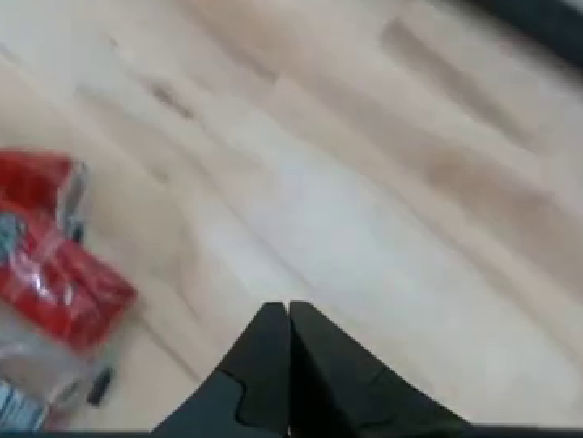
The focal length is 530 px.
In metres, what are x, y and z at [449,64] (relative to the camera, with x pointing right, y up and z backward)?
(0.084, 0.083, -0.295)

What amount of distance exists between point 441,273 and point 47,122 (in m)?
0.225

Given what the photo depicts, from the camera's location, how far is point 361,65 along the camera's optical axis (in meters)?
0.295

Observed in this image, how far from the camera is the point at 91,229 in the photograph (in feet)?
0.873

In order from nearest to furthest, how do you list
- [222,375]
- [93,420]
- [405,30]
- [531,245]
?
[222,375], [93,420], [531,245], [405,30]

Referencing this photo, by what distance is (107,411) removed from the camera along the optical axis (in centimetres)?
24.0

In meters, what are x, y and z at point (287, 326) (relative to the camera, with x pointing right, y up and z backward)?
(-0.001, -0.019, -0.091)

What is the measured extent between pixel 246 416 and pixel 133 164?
0.777 feet

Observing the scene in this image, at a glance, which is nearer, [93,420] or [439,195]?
[93,420]

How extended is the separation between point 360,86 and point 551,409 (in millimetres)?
181

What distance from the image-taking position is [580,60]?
287mm

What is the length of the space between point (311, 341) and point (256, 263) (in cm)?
17.9

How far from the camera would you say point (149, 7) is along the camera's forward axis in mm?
307

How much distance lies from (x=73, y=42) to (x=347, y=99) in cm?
16.3

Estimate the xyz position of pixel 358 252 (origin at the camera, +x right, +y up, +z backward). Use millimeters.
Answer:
(32, -17, -264)

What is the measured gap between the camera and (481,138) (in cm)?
28.3

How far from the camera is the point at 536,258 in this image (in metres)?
0.265

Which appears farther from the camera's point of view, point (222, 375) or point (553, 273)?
point (553, 273)

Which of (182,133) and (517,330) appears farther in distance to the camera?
(182,133)

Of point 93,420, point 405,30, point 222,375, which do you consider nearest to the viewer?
point 222,375

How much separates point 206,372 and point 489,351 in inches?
5.21

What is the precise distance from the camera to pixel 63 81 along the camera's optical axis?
0.292 m

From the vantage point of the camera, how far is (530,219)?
0.887 feet
